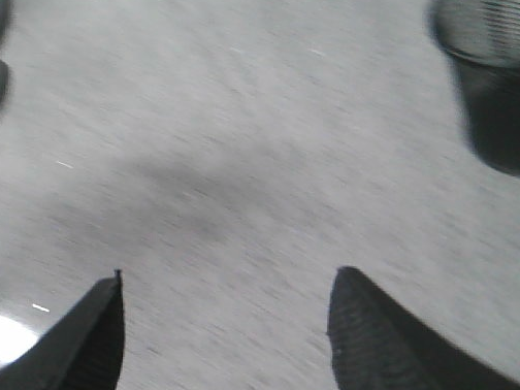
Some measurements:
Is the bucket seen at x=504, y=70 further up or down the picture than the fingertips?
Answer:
up
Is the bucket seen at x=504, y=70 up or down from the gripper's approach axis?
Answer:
up
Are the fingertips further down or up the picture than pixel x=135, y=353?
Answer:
up
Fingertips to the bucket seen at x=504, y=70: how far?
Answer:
roughly 8.0 inches
